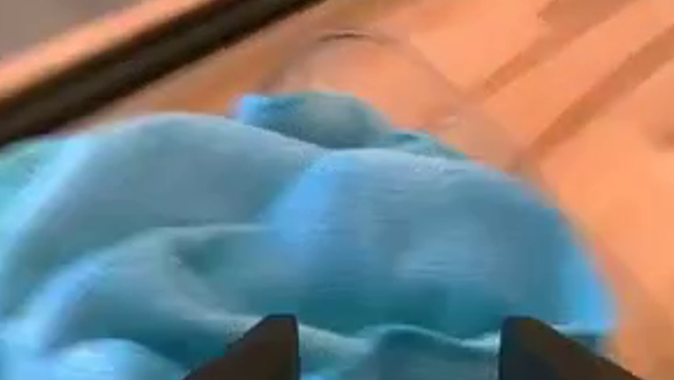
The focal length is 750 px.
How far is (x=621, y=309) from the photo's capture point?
0.360 m

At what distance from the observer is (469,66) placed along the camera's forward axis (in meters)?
0.412

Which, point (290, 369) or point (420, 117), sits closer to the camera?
point (290, 369)

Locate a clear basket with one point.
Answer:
[383,52]

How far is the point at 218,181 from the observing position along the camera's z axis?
22.6 cm

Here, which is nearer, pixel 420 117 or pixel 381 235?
pixel 381 235

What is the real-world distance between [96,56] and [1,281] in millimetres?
162

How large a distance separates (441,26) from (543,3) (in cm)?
7.3

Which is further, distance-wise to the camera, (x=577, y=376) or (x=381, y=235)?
(x=381, y=235)

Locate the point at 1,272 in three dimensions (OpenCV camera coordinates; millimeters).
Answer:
(-93, 23, 207)

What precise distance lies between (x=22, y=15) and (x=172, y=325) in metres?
1.398

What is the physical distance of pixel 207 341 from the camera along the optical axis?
0.650 ft

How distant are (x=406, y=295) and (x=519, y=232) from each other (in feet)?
0.135

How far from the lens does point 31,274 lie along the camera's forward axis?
0.210 meters

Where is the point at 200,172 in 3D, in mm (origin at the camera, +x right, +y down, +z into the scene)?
(-41, -5, 225)

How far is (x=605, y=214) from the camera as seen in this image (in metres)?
0.386

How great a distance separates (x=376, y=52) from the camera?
40.2 centimetres

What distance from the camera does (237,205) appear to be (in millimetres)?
228
